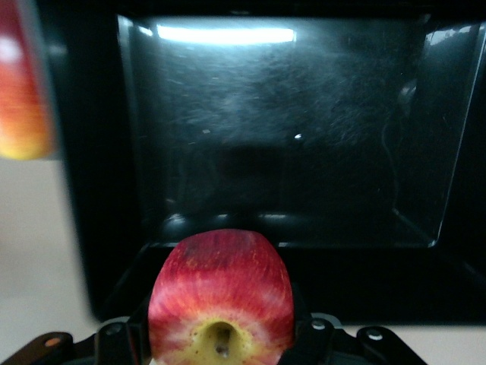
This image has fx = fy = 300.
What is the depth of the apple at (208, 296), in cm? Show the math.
Physical span ≈ 6.1 cm
Opposite edges: (151, 296), (291, 296)
Span in pixels = 291 - 151 = 140 px
Depth = focal length * physical span / span in pixels = 300 * 6.1 / 140 = 13.1 cm
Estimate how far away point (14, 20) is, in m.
0.195
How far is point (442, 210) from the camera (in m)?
0.292
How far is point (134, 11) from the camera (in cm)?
23.4
